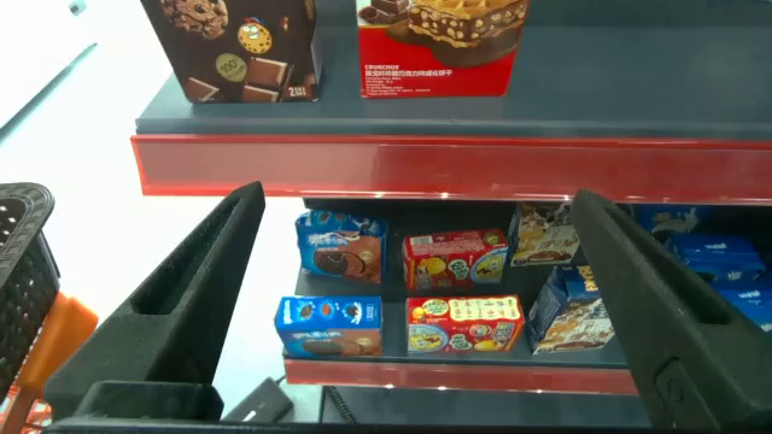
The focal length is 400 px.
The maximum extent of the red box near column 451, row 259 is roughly 14.4 cm.
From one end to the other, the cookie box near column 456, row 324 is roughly 14.4 cm.
